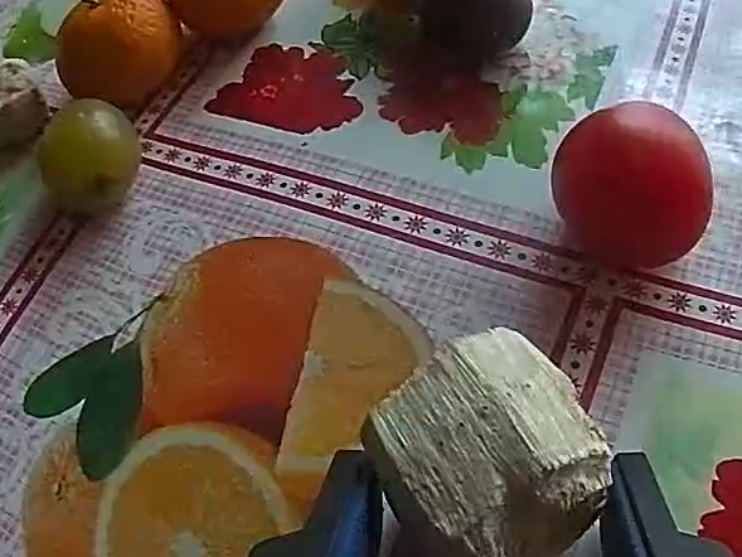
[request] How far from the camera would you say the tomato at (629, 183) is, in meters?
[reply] 0.143 m
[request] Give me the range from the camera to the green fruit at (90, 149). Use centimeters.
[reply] 15.8 cm
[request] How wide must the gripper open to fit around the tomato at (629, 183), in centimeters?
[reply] 3.1 cm
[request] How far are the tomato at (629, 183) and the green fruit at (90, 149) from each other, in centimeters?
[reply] 11.8 cm
